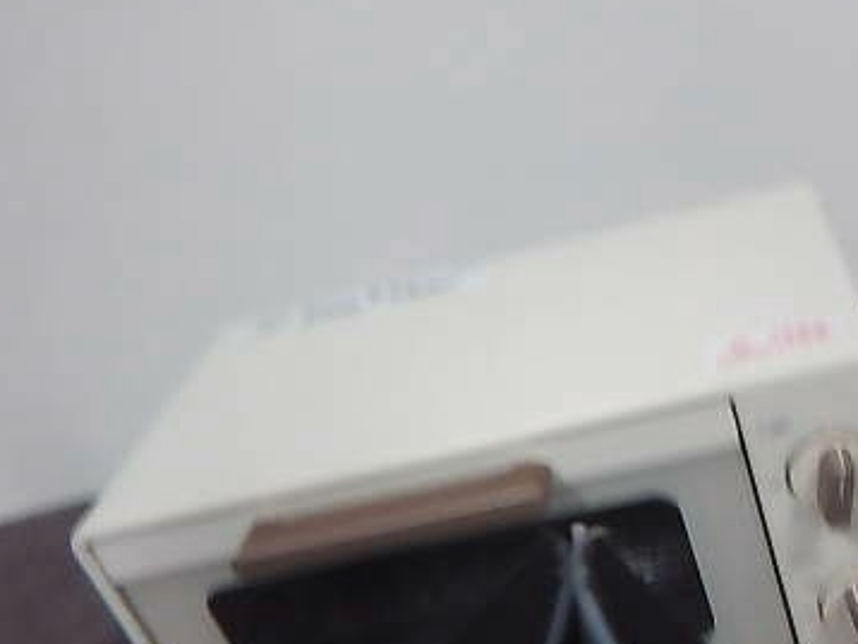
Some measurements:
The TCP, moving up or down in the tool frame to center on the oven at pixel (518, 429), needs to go 11.9 cm down.
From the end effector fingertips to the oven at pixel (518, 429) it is 31.2 cm.
